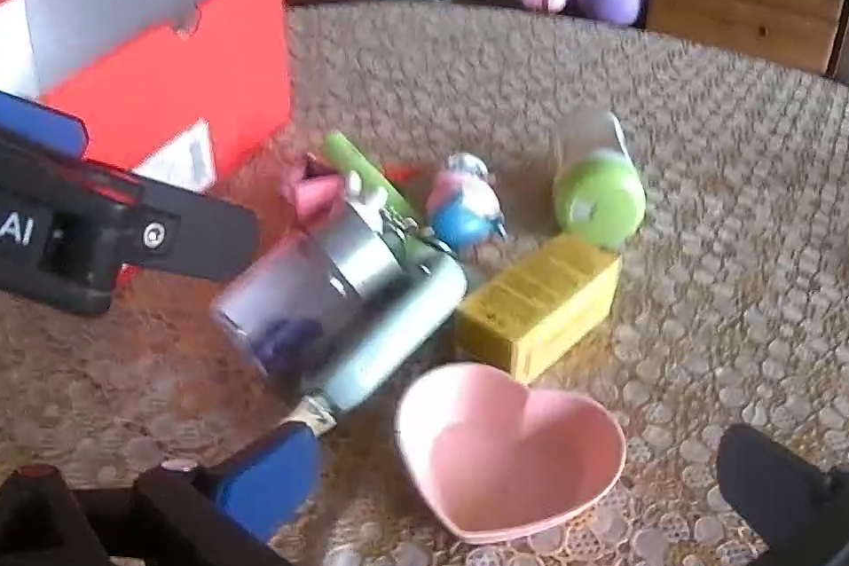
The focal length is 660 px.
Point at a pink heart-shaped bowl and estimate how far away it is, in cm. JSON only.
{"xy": [510, 460], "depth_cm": 23.2}
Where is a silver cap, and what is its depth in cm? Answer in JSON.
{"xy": [360, 248], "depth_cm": 24.0}
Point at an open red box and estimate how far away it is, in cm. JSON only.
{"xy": [155, 79], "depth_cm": 28.2}
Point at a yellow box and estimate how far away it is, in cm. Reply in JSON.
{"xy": [541, 301], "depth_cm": 25.8}
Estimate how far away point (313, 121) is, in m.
0.44
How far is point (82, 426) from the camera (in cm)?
22.1
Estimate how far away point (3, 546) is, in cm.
6.0
